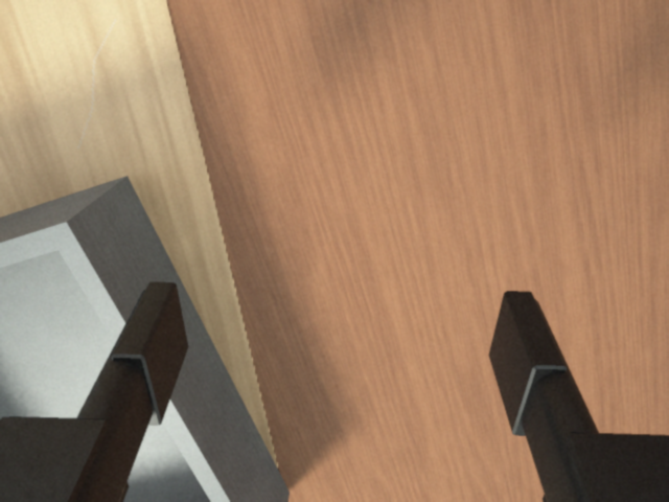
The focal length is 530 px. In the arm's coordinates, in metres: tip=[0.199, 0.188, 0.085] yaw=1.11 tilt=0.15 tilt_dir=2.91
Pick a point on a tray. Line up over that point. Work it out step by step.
Tray: pixel (77, 345)
Where the gripper would land: (346, 235)
Error right in the image ≈ -0.101 m
Error up in the image ≈ -0.048 m
Image right, in the arm's axes = (cos(yaw), sin(yaw)) = (cos(1.11), sin(1.11)) = (0.445, 0.896)
Image up, in the arm's axes = (-sin(yaw), cos(yaw)) = (-0.896, 0.445)
Move = error right × image right + error up × image up = -0.101 × (0.445, 0.896) + (-0.048) × (-0.896, 0.445) = (-0.002, -0.112) m
Target = tip + move = (0.199, 0.188) + (-0.002, -0.112) = (0.197, 0.076) m
Length of the move = √((-0.002)² + (-0.112)²) = 0.112 m
Already lined up (within 0.02 m)? 0.112 ≥ 0.02, so no
